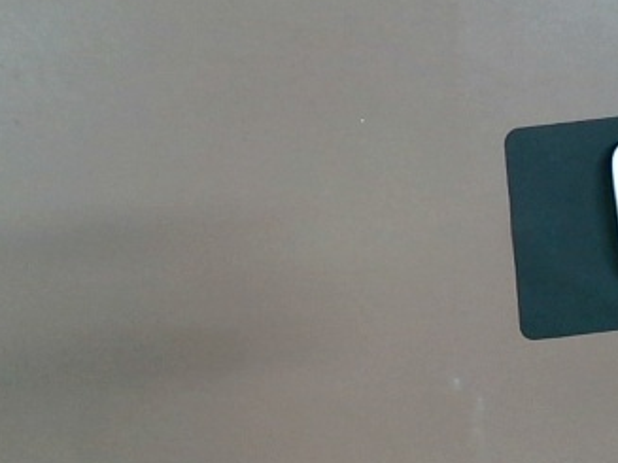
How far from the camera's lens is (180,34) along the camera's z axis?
0.523 meters

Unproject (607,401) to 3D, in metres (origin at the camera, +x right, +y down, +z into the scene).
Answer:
(0.233, 0.133, 0.559)

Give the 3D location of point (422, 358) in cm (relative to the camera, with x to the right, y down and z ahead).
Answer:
(8.8, 9.7, 56.2)

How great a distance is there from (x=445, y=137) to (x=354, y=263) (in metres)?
0.115

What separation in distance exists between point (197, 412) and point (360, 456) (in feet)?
0.434

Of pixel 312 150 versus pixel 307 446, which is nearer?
pixel 312 150

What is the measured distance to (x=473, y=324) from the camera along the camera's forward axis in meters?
0.553

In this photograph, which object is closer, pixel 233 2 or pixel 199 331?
pixel 233 2

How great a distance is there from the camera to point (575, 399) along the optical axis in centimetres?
56.1

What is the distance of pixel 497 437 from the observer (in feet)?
1.875

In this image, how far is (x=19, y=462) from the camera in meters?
0.604

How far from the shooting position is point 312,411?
0.577 metres

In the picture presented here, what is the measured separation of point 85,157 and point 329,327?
22.0cm

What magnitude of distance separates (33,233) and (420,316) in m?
0.297

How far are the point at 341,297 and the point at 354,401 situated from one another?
0.279 ft

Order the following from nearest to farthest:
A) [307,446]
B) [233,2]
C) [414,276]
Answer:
1. [233,2]
2. [414,276]
3. [307,446]

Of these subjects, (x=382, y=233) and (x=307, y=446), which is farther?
(x=307, y=446)

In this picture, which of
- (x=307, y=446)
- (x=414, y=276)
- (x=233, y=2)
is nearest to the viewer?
(x=233, y=2)

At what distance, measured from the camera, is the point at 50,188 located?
55.4 centimetres

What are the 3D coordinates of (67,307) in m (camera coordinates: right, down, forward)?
(-0.183, 0.057, 0.573)

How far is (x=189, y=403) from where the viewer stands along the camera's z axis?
0.583 metres

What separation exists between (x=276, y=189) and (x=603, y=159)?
240 millimetres

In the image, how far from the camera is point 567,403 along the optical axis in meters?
0.562
